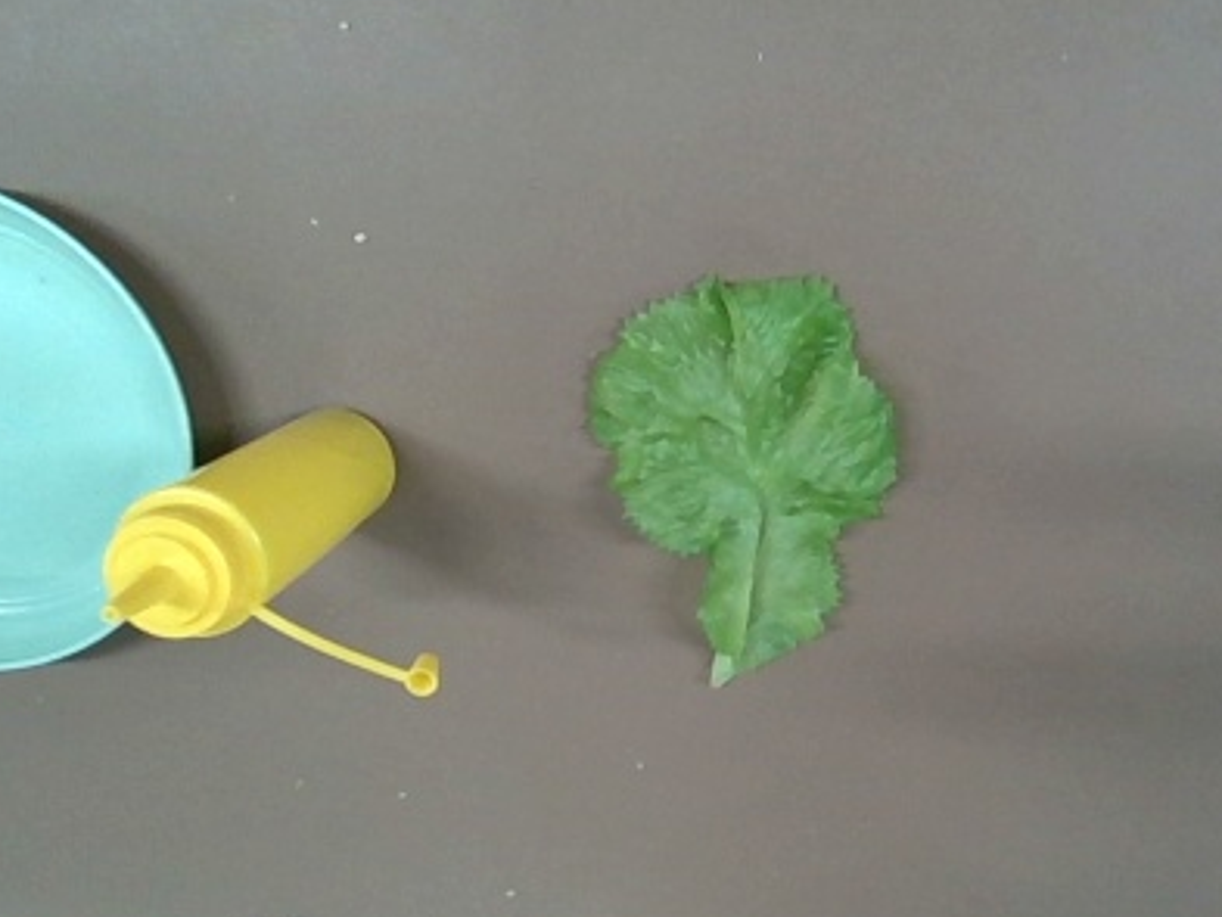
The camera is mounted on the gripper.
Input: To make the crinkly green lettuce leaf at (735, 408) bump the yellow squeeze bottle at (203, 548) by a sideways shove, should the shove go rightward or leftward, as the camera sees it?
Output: leftward
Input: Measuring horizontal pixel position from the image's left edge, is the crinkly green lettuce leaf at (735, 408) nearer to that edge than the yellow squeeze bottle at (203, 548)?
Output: no
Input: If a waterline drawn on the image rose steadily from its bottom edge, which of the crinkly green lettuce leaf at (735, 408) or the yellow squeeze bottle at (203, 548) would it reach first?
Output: the yellow squeeze bottle
